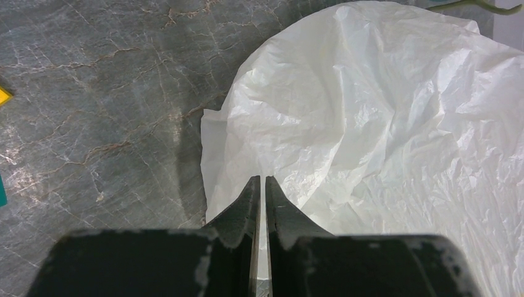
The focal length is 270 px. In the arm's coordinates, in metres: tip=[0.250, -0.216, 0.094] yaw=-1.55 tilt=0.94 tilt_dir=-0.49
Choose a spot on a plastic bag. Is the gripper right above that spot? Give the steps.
Plastic bag: pixel (372, 112)
Going straight down, the gripper lands at: (230, 171)
Gap right in the picture: about 0.082 m
Gap up in the picture: about 0.040 m
Picture right, in the arm's axes = (cos(yaw), sin(yaw)) = (cos(-1.55), sin(-1.55)) = (0.021, -1.000)
Picture up, in the arm's axes = (-sin(yaw), cos(yaw)) = (1.000, 0.021)
Move = gap right * picture right + gap up * picture up = 0.082 * (0.021, -1.000) + 0.040 * (1.000, 0.021) = (0.042, -0.081) m
Target = tip + move = (0.250, -0.216) + (0.042, -0.081) = (0.292, -0.297) m
Distance to move = sqrt(0.042^2 + (-0.081)^2) = 0.091 m
Lined up (within 0.02 m)? 0.091 >= 0.02, so no
